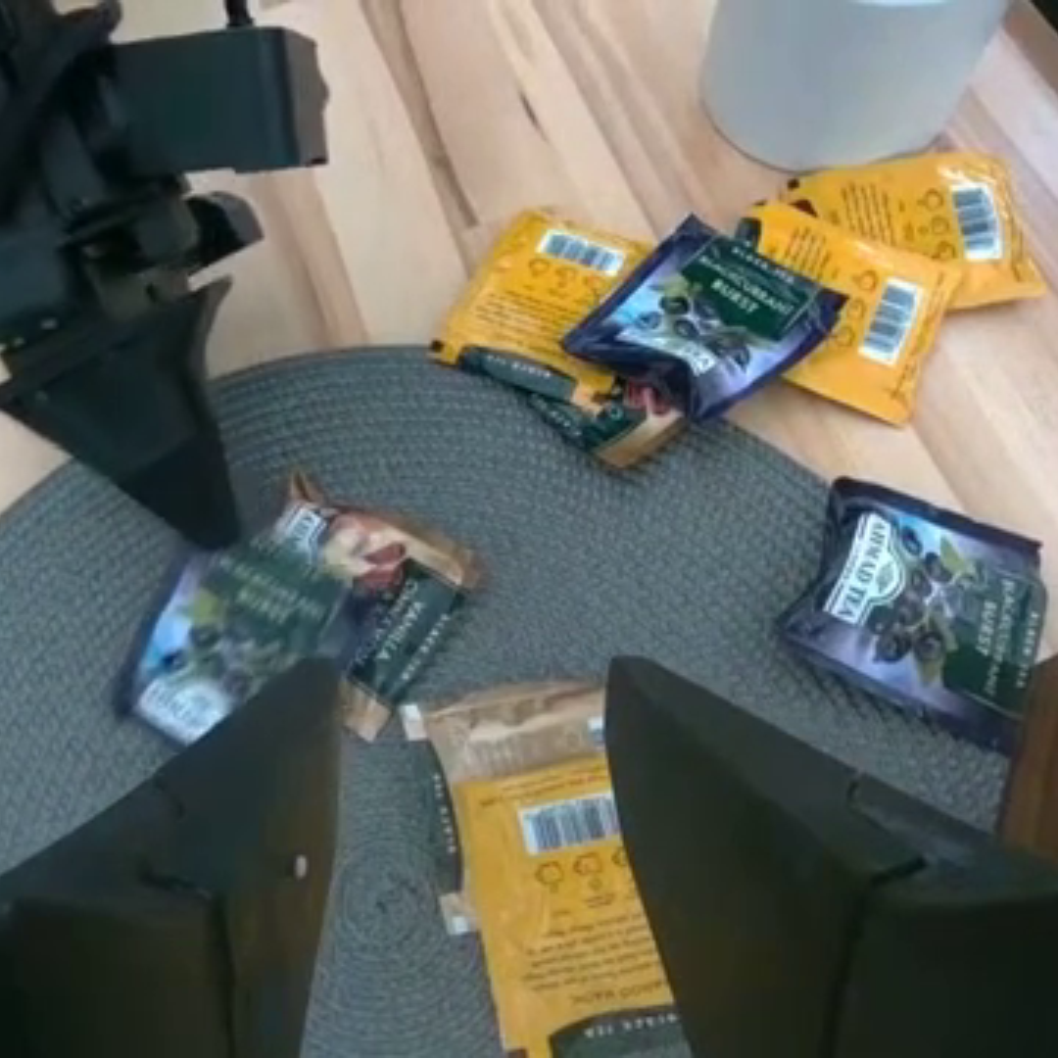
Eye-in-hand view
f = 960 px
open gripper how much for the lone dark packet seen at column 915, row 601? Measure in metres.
0.07 metres.
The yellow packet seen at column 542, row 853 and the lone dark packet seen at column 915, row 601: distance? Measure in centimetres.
13 centimetres.
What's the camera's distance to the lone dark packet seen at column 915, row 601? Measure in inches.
11 inches.
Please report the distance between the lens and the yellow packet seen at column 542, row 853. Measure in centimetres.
26 centimetres.
